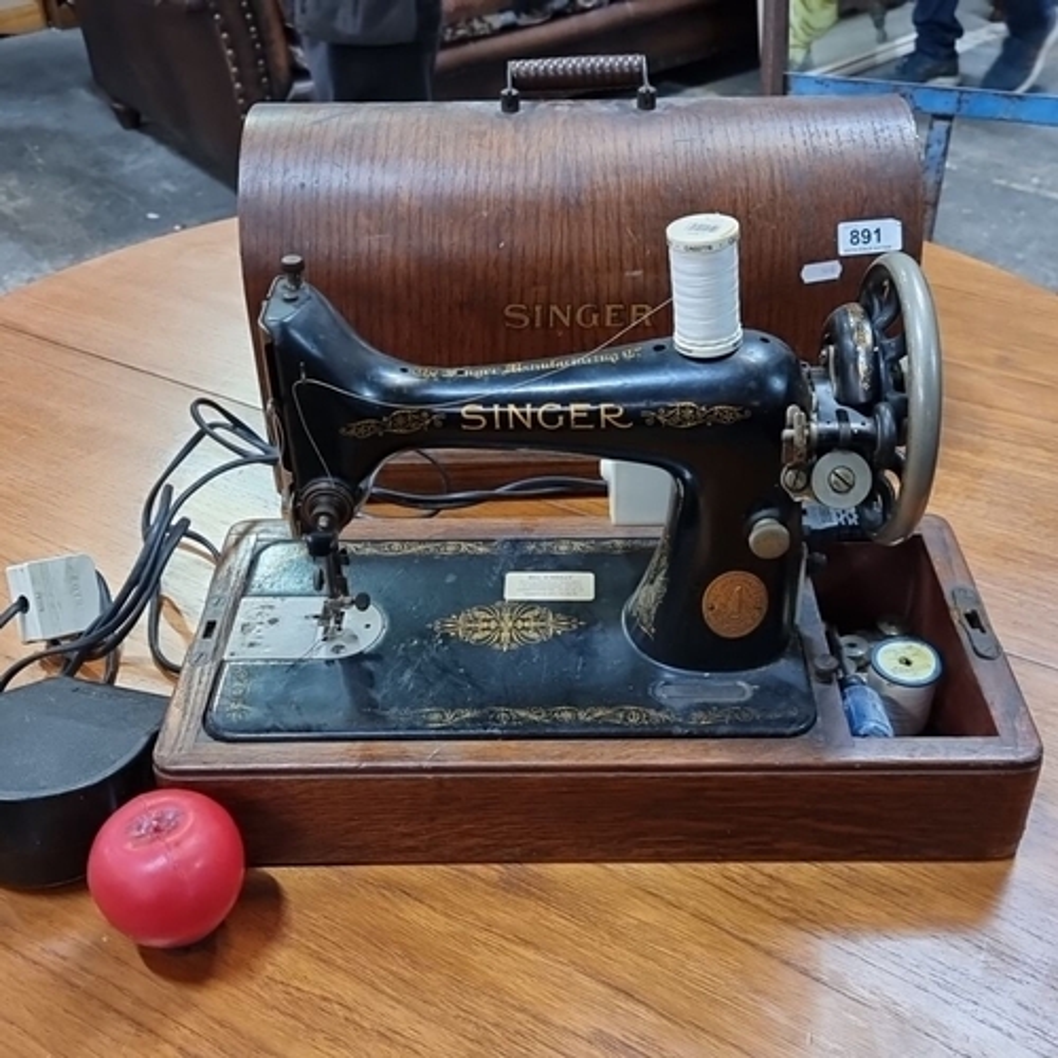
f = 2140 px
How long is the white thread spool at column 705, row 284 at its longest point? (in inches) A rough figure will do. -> Approx. 3 inches
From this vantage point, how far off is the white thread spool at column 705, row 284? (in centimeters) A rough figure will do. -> Approx. 108 centimeters
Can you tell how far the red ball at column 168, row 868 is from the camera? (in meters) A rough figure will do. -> Approx. 1.05 meters
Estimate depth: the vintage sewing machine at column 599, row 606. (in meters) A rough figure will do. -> Approx. 1.22 meters
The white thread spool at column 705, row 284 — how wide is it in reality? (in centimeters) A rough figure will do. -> Approx. 3 centimeters
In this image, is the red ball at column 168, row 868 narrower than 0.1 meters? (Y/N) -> Y
